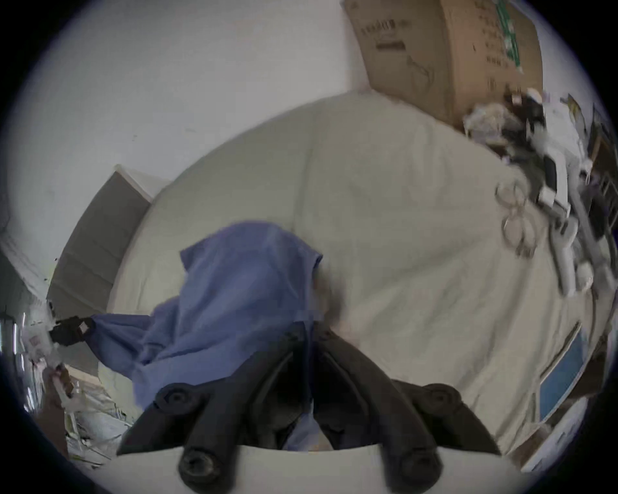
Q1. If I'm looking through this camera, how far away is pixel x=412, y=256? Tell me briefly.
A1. Its depth is about 0.199 m.

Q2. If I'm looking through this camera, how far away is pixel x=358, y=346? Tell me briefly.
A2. Its depth is about 0.168 m.

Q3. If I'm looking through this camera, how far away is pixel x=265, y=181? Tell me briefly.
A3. Its depth is about 0.390 m.

